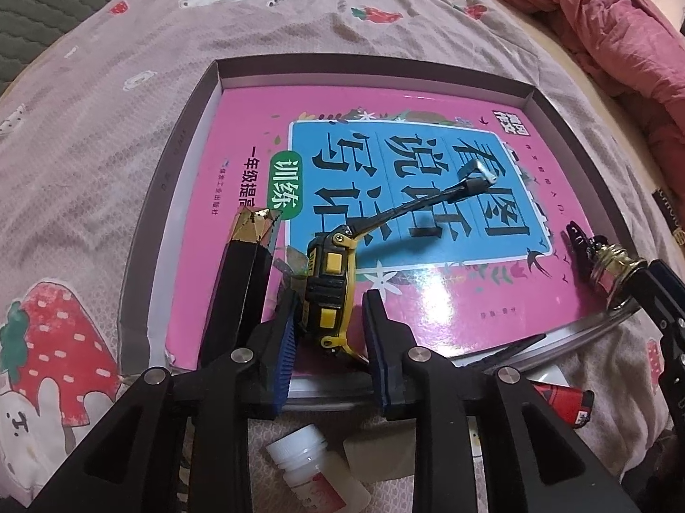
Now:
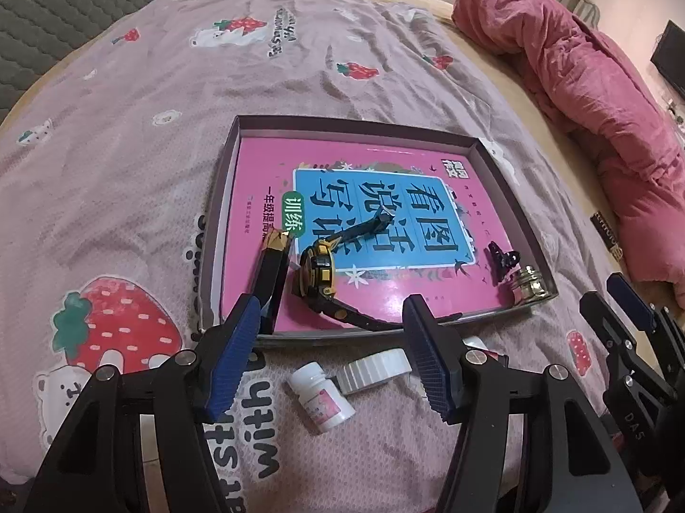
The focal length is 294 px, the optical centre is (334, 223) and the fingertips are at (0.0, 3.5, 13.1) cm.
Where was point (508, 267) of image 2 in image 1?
[595, 259]
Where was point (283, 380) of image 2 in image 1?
[262, 443]
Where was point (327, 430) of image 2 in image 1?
out of view
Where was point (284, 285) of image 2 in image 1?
[265, 298]
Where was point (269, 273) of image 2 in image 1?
[236, 280]
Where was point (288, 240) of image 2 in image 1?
[270, 224]
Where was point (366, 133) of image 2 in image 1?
[392, 74]
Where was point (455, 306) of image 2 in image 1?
[530, 322]
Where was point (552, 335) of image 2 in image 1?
[635, 349]
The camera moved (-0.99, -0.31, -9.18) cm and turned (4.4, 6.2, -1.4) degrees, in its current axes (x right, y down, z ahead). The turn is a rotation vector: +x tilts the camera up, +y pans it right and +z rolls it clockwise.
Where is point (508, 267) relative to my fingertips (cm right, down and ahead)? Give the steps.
Same point in image 1: (595, 259)
Lens distortion: too large to triangulate
Depth ~ 25.0 cm
Right of the camera ~ 17.1 cm
Down from the camera ~ 4.3 cm
Offset = (right, down, depth) - fingertips = (17.1, 4.3, 25.0) - (0.0, 3.5, 13.1) = (17.1, 0.8, 11.9) cm
Would the fingertips close on that exact spot? no
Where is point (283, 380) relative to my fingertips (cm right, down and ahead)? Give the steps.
Same point in image 1: (262, 443)
Lens distortion: too large to triangulate
Depth ~ 18.3 cm
Right of the camera ~ -3.6 cm
Down from the camera ~ 11.0 cm
Offset = (right, down, depth) - fingertips = (-3.6, 11.0, 18.3) - (0.0, 3.5, 13.1) = (-3.6, 7.5, 5.2) cm
Would the fingertips close on that exact spot? no
